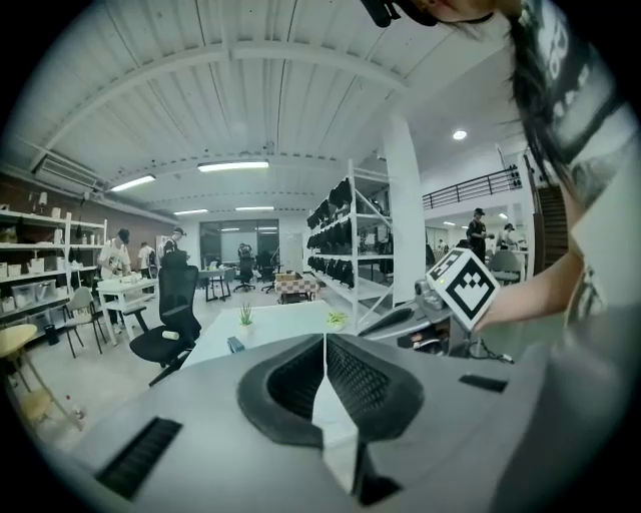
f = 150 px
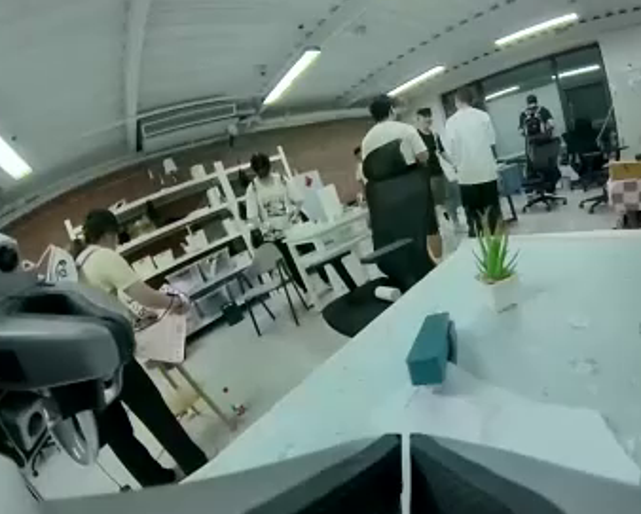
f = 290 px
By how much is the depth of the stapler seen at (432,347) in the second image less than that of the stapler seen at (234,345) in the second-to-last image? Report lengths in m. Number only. 0.16
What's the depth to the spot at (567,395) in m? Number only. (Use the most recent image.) 0.16
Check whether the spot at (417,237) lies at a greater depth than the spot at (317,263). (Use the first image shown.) no
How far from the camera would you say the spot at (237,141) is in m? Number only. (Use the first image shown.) 1.92
